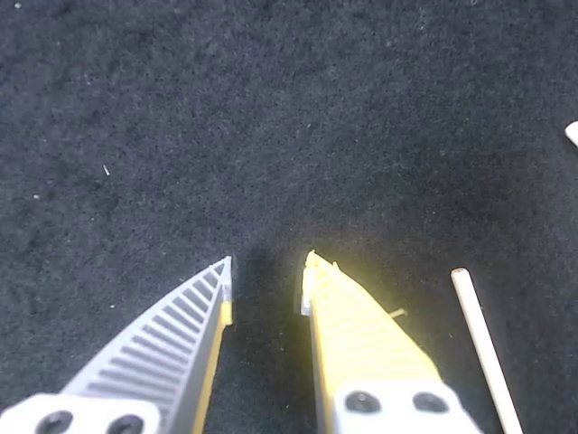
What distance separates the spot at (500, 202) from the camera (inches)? 5.6
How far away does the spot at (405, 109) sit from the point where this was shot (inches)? 5.4
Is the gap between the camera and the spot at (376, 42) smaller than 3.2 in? no
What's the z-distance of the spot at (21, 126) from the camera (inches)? 4.9
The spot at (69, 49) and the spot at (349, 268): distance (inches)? 4.4
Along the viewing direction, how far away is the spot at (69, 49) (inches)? 4.9
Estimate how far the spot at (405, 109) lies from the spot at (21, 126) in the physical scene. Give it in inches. 4.8
